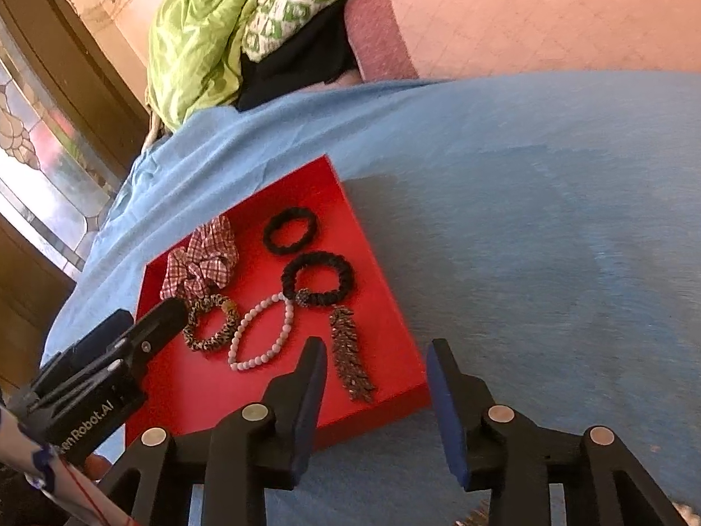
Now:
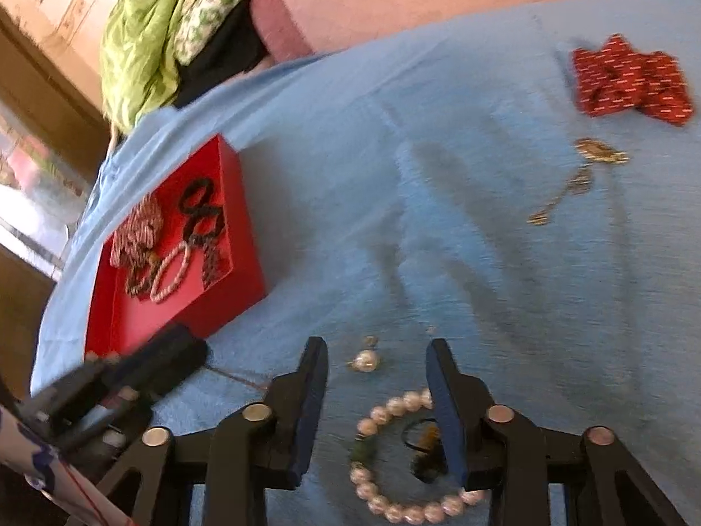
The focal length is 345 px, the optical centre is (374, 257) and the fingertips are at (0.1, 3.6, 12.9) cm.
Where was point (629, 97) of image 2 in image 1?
out of view
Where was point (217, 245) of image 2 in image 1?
[350, 316]
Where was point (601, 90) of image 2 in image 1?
out of view
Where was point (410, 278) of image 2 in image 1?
[637, 396]
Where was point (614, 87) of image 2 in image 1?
out of view
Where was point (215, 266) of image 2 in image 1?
[353, 348]
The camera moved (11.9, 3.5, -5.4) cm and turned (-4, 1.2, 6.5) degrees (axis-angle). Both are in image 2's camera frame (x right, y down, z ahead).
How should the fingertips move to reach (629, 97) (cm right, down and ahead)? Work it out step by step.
In image 1: out of view, so can't triangulate
Estimated depth ≈ 15.5 cm
Right of the camera ≈ 16.1 cm
Down from the camera ≈ -10.1 cm
Offset = (right, down, depth) − fingertips = (16.1, -10.1, 15.5) − (0.1, 3.6, 12.9) = (16.0, -13.7, 2.6) cm
Between the fingers? no
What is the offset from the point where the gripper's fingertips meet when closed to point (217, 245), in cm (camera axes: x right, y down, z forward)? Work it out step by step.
In image 1: (350, 316)
Lens distortion: too large to triangulate
Estimated depth ≈ 27.9 cm
Right of the camera ≈ -13.7 cm
Down from the camera ≈ -1.0 cm
Offset = (right, down, depth) − fingertips = (-13.7, -1.0, 27.9) − (0.1, 3.6, 12.9) = (-13.8, -4.6, 15.0) cm
Between the fingers? no
